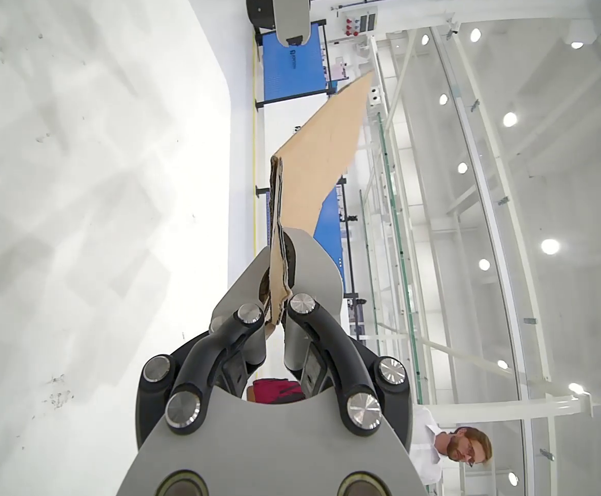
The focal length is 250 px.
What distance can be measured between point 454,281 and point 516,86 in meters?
2.872

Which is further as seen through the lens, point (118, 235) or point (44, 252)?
point (118, 235)

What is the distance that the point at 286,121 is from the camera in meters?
3.207

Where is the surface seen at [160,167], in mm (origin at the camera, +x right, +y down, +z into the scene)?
(-179, -100, 295)

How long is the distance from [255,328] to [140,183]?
26.0cm

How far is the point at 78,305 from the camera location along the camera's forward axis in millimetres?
186

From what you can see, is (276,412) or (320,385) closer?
(276,412)

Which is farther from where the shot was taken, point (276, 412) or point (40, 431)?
point (40, 431)

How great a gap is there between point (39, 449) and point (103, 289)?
12.0cm

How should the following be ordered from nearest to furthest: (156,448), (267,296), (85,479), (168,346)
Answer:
(156,448), (267,296), (85,479), (168,346)

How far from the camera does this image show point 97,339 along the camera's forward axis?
200mm

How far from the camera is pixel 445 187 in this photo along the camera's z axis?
167.93 inches

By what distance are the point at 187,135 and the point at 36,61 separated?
0.208 metres

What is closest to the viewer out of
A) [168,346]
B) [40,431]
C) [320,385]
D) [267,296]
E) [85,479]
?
[320,385]

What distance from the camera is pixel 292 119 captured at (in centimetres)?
320.0

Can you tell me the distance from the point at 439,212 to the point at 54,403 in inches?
191.65

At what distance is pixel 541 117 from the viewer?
2.802 meters

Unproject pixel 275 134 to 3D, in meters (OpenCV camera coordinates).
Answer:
(-0.369, -1.508, 3.204)

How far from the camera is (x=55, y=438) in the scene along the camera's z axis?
0.512ft

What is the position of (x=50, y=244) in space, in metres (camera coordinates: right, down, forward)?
(-0.188, -0.002, 0.168)

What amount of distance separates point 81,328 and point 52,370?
0.115 feet

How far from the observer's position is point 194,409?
0.057m

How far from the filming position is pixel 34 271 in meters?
0.155
